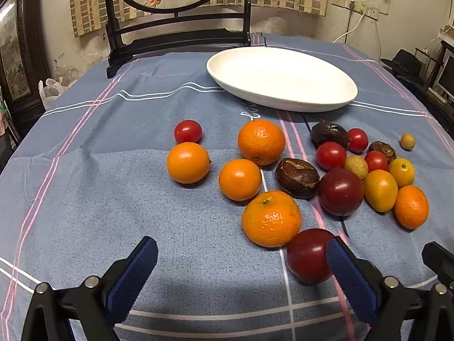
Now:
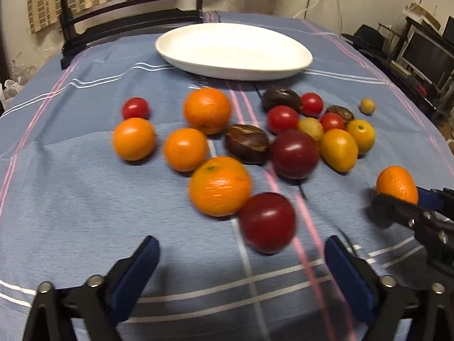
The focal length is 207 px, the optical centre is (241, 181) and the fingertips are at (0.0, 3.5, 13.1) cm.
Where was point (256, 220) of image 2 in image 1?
[303, 253]
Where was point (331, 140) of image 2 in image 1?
[375, 180]
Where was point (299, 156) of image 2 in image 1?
[346, 195]
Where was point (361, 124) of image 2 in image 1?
[404, 163]
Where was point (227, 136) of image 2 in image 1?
[279, 169]
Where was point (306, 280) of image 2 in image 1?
[340, 311]
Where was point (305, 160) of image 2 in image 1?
[351, 199]
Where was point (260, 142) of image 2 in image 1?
[311, 178]
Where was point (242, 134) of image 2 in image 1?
[294, 169]
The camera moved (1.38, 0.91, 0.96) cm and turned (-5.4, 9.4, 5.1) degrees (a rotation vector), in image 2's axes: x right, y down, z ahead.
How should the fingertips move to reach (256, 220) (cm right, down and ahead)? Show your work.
Match in image 1: (303, 253)
Lens distortion: too large to triangulate
Depth: about 11.6 cm
Right of the camera = (x - centre x) * depth / focal length = (256 - 241) * 11.6 / 207 = 0.8 cm
Down from the camera = (y - centre y) * depth / focal length = (220 - 181) * 11.6 / 207 = 2.2 cm
Offset = (right, down, depth) - fingertips = (0.8, 2.2, 11.6) - (0.0, 3.5, 13.1) = (0.8, -1.3, -1.5) cm
Is that point where the fingertips would close? maybe
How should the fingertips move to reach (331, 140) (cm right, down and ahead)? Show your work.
Match in image 1: (375, 180)
Lens distortion: too large to triangulate
Depth: about 17.1 cm
Right of the camera: about 8.1 cm
Down from the camera: about -3.7 cm
Offset = (right, down, depth) - fingertips = (8.1, -3.7, 17.1) - (0.0, 3.5, 13.1) = (8.1, -7.2, 4.0) cm
Is that point where the fingertips would close? no
